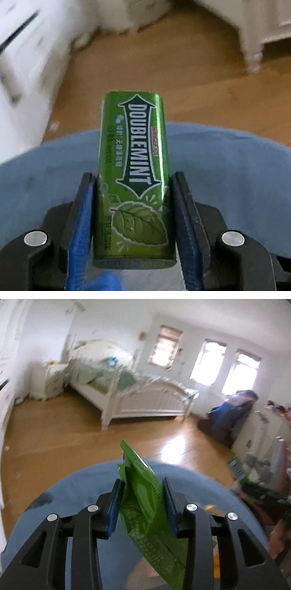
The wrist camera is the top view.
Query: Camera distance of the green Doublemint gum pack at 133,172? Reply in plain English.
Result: About 114 millimeters from the camera.
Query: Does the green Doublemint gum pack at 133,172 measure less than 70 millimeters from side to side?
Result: Yep.
